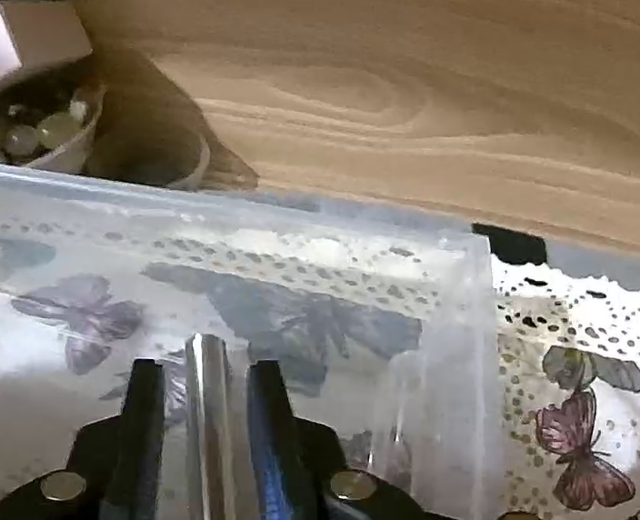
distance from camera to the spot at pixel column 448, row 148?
29.0 cm
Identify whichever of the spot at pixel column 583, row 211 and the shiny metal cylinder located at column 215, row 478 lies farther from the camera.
the spot at pixel column 583, row 211
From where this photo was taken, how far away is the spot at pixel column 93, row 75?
26.1 cm
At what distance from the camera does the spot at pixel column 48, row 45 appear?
22.9 cm
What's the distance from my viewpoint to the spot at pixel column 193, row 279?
23.9 cm
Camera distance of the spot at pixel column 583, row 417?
21.1 cm
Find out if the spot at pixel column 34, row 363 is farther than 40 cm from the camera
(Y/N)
N
